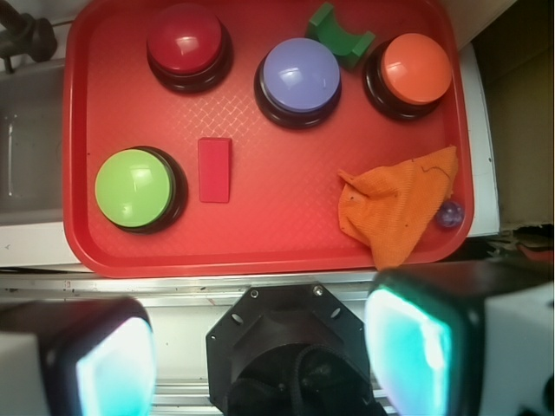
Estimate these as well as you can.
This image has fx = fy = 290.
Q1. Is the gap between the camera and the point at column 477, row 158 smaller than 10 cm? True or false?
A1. false

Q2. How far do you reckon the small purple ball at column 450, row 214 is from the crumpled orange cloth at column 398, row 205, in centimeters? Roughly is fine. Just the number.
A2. 8

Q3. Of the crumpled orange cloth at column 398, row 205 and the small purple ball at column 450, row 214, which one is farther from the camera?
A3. small purple ball

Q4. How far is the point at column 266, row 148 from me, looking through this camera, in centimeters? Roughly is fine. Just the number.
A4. 29

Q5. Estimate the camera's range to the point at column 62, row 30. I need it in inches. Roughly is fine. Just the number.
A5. 12

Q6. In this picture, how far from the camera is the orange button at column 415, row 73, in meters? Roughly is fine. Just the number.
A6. 0.26

